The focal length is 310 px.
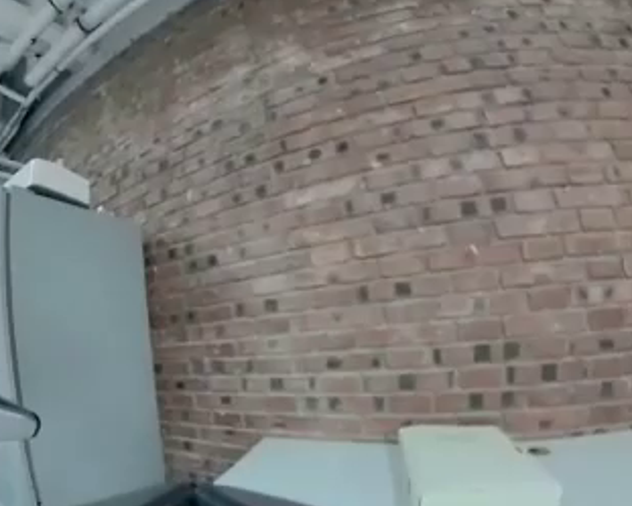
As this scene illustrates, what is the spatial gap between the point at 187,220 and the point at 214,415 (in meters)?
0.679

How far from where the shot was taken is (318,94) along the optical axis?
96.7 cm

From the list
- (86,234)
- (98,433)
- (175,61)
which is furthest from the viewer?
(175,61)

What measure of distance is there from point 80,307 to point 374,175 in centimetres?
88.0

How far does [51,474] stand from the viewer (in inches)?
15.61

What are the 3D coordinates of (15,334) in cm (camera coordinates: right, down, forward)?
(-64.2, 14.6, 43.3)

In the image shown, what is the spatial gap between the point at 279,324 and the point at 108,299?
520 millimetres

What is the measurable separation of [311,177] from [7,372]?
93.7 cm

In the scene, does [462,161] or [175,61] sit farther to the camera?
[175,61]

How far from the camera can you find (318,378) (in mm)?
819

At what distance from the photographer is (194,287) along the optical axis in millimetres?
956

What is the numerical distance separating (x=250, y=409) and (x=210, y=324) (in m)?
0.305

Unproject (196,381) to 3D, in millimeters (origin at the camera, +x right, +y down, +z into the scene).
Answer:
(-382, 421, 894)

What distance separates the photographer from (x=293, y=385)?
2.719 ft

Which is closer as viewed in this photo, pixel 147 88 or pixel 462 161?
pixel 462 161

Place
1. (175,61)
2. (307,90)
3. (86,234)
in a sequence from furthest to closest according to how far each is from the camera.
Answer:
(175,61)
(307,90)
(86,234)

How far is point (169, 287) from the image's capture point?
97.9cm

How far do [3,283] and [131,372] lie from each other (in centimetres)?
47.7

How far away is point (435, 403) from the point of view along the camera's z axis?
747 mm

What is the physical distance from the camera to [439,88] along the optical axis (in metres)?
0.888

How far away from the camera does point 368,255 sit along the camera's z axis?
85.5cm

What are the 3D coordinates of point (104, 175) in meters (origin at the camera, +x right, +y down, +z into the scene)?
(-0.890, -0.395, 1.155)

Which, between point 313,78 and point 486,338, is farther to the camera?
point 313,78
